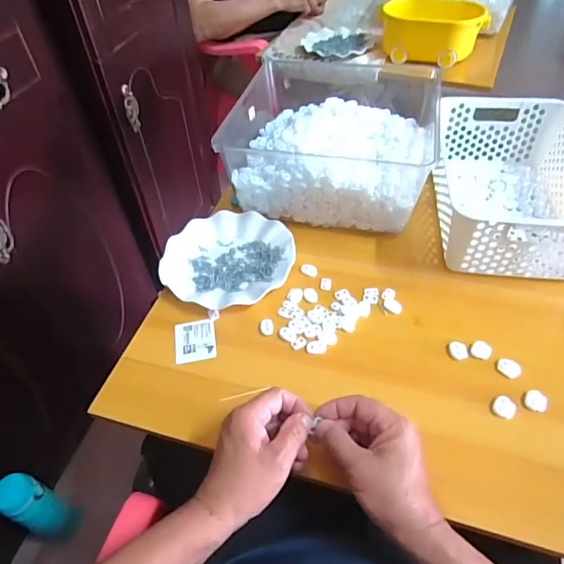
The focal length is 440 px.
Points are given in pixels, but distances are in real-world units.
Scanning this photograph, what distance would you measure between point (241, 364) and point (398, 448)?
209mm

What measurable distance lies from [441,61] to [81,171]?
83.8cm

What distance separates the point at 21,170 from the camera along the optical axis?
2.208 ft

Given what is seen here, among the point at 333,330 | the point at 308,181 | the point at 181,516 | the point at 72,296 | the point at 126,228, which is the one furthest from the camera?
the point at 126,228

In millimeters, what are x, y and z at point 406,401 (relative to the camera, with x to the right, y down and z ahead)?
(135, 129, 481)

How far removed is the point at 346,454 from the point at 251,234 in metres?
0.372

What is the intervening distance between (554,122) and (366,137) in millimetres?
305

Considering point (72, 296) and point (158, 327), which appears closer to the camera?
point (158, 327)

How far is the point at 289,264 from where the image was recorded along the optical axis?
596 millimetres

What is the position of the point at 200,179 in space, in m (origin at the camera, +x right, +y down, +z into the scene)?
(-0.222, -0.279, 1.174)

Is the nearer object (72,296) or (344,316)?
(344,316)

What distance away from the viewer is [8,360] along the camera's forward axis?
73.9 centimetres

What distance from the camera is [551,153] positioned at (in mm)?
695

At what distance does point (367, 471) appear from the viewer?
0.366 meters

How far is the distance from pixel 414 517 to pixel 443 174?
0.565m

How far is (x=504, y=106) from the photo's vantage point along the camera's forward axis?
693mm

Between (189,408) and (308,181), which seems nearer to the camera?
(189,408)

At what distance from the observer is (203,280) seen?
60.1cm

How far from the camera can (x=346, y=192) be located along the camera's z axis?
1.951 ft

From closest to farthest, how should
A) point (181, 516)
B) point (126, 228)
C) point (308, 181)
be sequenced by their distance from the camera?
point (181, 516) → point (308, 181) → point (126, 228)

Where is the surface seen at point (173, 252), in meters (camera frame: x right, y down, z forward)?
(-0.158, -0.043, 0.630)

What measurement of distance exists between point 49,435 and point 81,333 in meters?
0.201

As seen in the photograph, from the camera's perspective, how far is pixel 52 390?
848mm
